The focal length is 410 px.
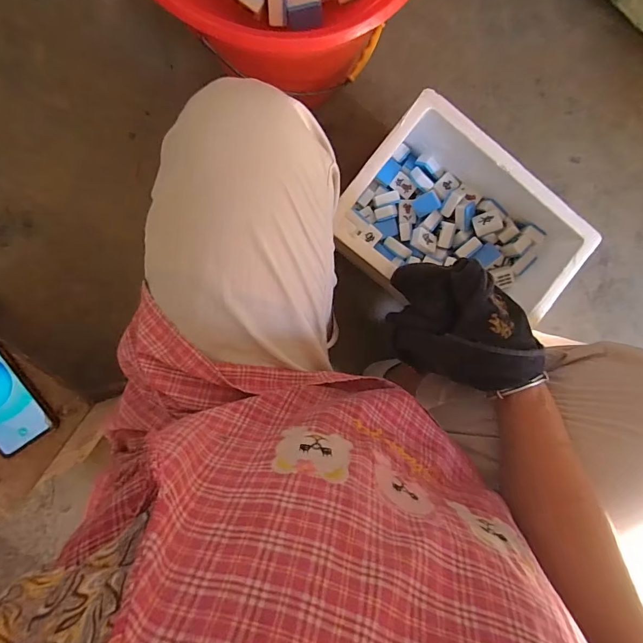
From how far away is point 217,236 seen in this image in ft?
1.058

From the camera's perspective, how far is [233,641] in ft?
0.567

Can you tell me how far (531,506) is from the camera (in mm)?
388

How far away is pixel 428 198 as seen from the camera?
0.649 m

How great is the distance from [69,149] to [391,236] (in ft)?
1.832

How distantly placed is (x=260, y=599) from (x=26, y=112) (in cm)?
86.9

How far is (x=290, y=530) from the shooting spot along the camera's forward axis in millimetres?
215

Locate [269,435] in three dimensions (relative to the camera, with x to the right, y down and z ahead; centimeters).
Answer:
(-3.6, 7.7, 29.3)

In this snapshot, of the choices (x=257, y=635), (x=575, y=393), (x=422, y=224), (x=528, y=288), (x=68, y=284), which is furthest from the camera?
(x=68, y=284)

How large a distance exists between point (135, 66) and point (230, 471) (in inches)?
28.25

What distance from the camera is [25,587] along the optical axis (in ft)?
0.624

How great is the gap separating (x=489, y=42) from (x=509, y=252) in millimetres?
390

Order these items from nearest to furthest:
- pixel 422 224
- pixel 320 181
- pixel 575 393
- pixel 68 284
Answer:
pixel 320 181 < pixel 575 393 < pixel 422 224 < pixel 68 284

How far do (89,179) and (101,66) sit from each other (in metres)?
0.187

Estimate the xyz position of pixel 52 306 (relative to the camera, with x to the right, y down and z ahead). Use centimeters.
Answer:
(-47.2, -3.0, 73.5)

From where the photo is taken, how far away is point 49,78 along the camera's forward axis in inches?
25.96

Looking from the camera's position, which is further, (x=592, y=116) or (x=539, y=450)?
(x=592, y=116)

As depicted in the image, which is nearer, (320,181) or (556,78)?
(320,181)

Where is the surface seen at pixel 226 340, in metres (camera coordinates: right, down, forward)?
(-0.081, 0.015, 0.358)

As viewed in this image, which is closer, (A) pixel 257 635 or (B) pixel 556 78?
(A) pixel 257 635

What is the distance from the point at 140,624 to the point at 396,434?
21.8 centimetres

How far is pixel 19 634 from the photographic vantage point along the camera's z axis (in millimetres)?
175

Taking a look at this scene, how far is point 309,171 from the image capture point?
343 millimetres
